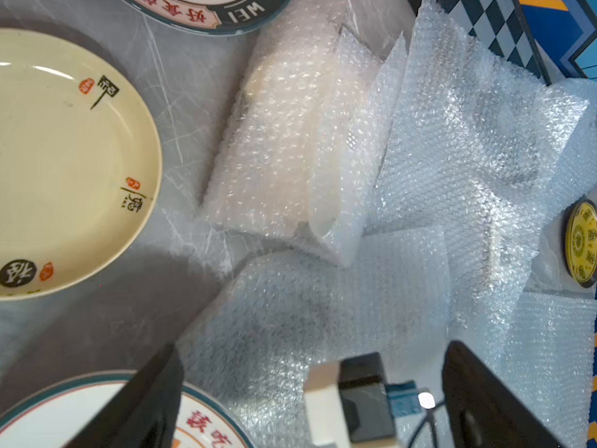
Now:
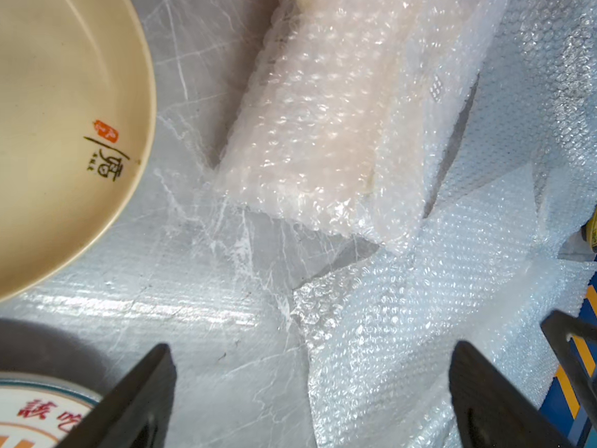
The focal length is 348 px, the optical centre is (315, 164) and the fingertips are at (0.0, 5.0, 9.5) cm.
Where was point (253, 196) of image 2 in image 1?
[224, 216]
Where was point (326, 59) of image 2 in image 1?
[265, 128]
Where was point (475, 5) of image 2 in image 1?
[369, 86]
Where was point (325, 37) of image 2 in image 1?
[263, 115]
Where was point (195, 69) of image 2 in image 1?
[187, 144]
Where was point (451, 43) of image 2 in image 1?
[357, 111]
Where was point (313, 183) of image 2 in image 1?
[262, 204]
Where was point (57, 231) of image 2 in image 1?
[102, 244]
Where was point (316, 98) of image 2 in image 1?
[261, 152]
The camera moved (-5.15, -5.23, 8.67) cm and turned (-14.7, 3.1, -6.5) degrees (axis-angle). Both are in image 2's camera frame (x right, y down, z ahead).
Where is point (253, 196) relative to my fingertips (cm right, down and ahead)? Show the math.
Same point in image 1: (224, 216)
Lens distortion: small
With the camera's turn undone = (224, 216) rotated by (14.7, -3.1, 6.5) degrees = (203, 115)
Disparity in y = 115 − 196 = -81 px
Pixels from centre = 115 − 164 = -49 px
Depth = (focal length × move down − pixels from centre × move ahead) ÷ disparity = (348 × (-5.23) − (-49) × 8.67) ÷ (-81) = (-1820.04 − (-424.83)) ÷ (-81) = -1395.21 ÷ (-81) = 17.2 cm
Right of the camera = (x − centre x) × depth ÷ focal length = (253 − 315) × 17.2 ÷ 348 = -3.1 cm
Down from the camera = (y − centre y) × depth ÷ focal length = (196 − 164) × 17.2 ÷ 348 = 1.6 cm
Offset = (right, down, depth) − fingertips = (-3.1, 1.6, 17.2) − (0.0, 5.0, 9.5) = (-3.1, -3.4, 7.7) cm
Is that point where the fingertips would close? no
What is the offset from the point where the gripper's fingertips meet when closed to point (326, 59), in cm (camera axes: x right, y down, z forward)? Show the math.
Same point in image 1: (265, 128)
Lens distortion: small
With the camera's turn undone = (265, 128) rotated by (14.7, -3.1, 6.5) degrees = (252, 25)
Disparity in x = 252 − 326 = -74 px
Pixels from centre = 252 − 315 = -63 px
Depth = (focal length × move right − pixels from centre × move ahead) ÷ disparity = (348 × (-5.15) − (-63) × 8.67) ÷ (-74) = (-1792.2 − (-546.21)) ÷ (-74) = -1245.99 ÷ (-74) = 16.8 cm
Right of the camera ≈ 0.5 cm
Down from the camera ≈ -4.8 cm
Offset = (right, down, depth) − fingertips = (0.5, -4.8, 16.8) − (0.0, 5.0, 9.5) = (0.5, -9.8, 7.3) cm
Is that point where the fingertips would close? no
